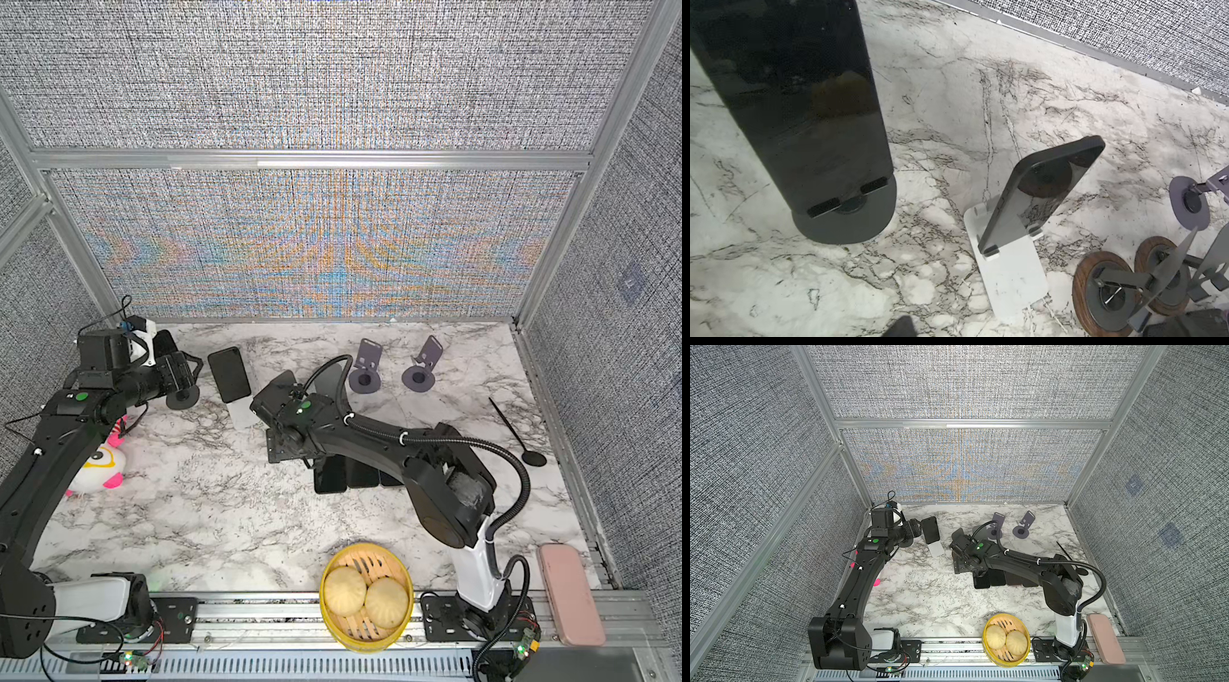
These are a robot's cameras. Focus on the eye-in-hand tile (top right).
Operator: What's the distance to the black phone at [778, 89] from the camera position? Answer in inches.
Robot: Seen from the camera, the black phone at [778, 89] lies at a depth of 7.7 in.
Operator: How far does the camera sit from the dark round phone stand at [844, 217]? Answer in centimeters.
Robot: The distance between the lens and the dark round phone stand at [844, 217] is 31.9 cm.
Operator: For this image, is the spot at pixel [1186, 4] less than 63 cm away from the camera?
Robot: yes
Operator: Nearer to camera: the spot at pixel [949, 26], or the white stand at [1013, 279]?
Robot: In the comparison between the spot at pixel [949, 26] and the white stand at [1013, 279], the closer to the camera is the white stand at [1013, 279].
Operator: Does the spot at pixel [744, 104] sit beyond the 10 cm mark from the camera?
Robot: yes
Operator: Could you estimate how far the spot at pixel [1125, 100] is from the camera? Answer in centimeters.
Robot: The camera sees the spot at pixel [1125, 100] at a depth of 44.8 cm.
